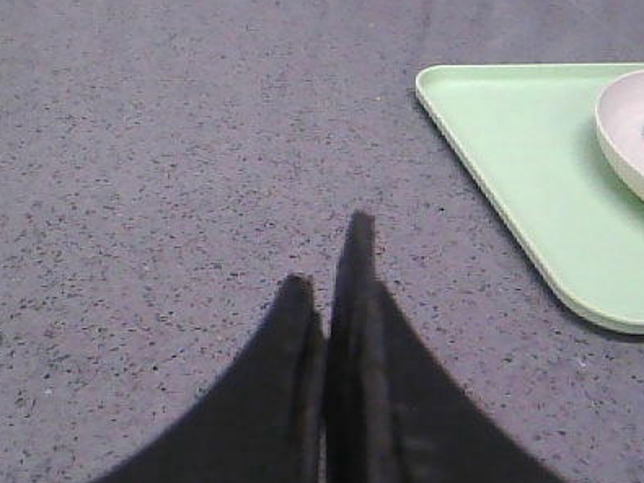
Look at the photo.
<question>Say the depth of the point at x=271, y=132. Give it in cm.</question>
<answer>49.8 centimeters</answer>
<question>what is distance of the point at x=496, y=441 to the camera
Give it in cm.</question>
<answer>7.9 centimeters</answer>
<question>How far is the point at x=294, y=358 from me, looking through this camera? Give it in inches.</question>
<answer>3.8 inches</answer>
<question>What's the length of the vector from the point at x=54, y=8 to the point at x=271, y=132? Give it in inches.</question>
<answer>9.6 inches</answer>
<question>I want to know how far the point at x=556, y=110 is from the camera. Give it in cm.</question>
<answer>56.2 centimeters</answer>
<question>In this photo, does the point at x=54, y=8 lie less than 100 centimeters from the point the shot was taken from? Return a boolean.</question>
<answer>true</answer>
